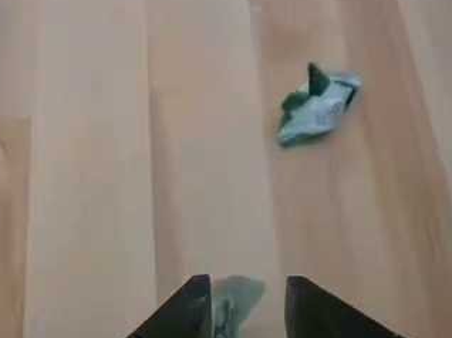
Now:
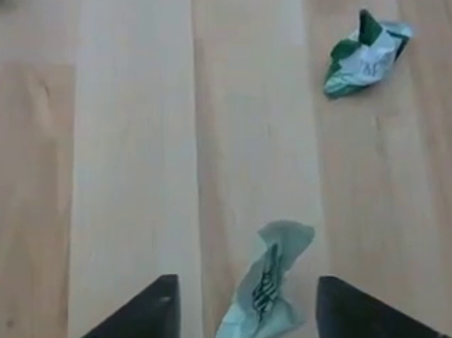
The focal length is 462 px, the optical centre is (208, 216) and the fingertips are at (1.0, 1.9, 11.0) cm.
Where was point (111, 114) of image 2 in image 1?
[66, 168]
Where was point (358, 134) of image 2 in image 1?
[312, 180]
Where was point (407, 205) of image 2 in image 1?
[361, 250]
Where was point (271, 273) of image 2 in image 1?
[225, 328]
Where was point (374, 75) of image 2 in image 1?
[325, 125]
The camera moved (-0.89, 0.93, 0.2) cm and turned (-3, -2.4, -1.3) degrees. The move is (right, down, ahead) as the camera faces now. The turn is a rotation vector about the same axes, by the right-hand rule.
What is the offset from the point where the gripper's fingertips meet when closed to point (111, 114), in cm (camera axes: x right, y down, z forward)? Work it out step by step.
In image 1: (66, 168)
Lens distortion: small
With the camera's turn undone = (66, 168) rotated by (3, 2.4, 1.3) degrees = (87, 141)
Shift in y = 141 − 114 = 27 px
Pixels from centre = 141 − 216 = -75 px
Depth = (focal length × move down − pixels from centre × move ahead) / shift = (462 × 0.93 − (-75) × 0.2) / 27 = (429.66 − (-15)) / 27 = 444.66 / 27 = 16.5 cm
Right of the camera = (x − centre x) × depth / focal length = (111 − 208) × 16.5 / 462 = -3.5 cm
Down from the camera = (y − centre y) × depth / focal length = (114 − 216) × 16.5 / 462 = -3.6 cm
From the fingertips = (right, down, depth) − fingertips = (-3.5, -3.6, 16.5) − (1.0, 1.9, 11.0) = (-4.5, -5.5, 5.5) cm
Between the fingers? no
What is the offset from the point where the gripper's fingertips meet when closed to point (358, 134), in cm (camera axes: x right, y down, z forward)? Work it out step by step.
In image 1: (312, 180)
Lens distortion: small
With the camera's turn undone = (312, 180) rotated by (3, 2.4, 1.3) degrees = (334, 158)
Shift in x = 334 − 358 = -24 px
Pixels from centre = 334 − 208 = 126 px
Depth = (focal length × move right − pixels from centre × move ahead) / shift = (462 × (-0.89) − 126 × 0.2) / (-24) = (-411.18 − 25.2) / (-24) = -436.38 / (-24) = 18.2 cm
Right of the camera = (x − centre x) × depth / focal length = (358 − 208) × 18.2 / 462 = 5.9 cm
Down from the camera = (y − centre y) × depth / focal length = (134 − 216) × 18.2 / 462 = -3.2 cm
From the fingertips = (right, down, depth) − fingertips = (5.9, -3.2, 18.2) − (1.0, 1.9, 11.0) = (4.9, -5.1, 7.2) cm
Between the fingers? no
